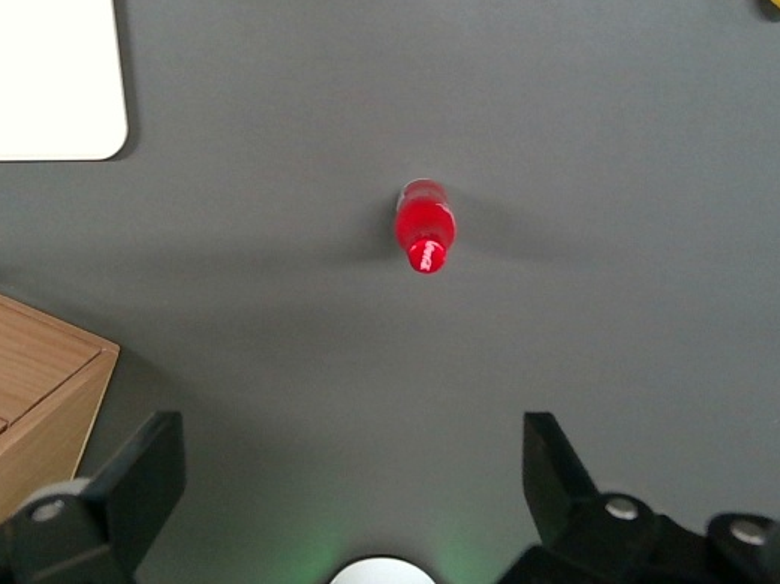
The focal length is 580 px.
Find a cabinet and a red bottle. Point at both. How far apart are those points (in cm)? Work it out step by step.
Cabinet: at (0, 388), depth: about 52.2 cm
Red bottle: at (424, 226), depth: about 45.5 cm
Gap in the image plane: about 40.9 cm
Depth gap = 52.2 - 45.5 = 6.7 cm
Distance = sqrt(gap in the image plane^2 + depth gap^2) = sqrt(40.9^2 + 6.7^2) = 41.4 cm
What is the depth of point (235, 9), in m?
0.565
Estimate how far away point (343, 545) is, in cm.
71.8
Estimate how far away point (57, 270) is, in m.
0.638
